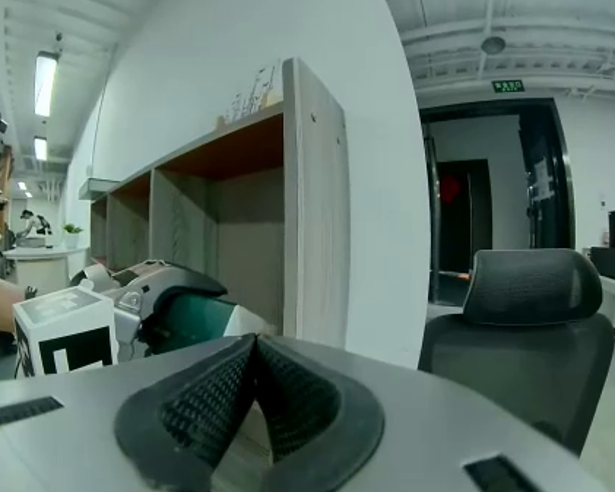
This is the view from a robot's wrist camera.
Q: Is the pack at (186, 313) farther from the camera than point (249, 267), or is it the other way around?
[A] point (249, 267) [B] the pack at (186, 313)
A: A
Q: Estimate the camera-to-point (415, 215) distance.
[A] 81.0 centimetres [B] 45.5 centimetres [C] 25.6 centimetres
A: C
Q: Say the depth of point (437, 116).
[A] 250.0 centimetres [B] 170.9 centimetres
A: A
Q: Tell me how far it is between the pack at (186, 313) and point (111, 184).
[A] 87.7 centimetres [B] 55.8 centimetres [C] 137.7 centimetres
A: B
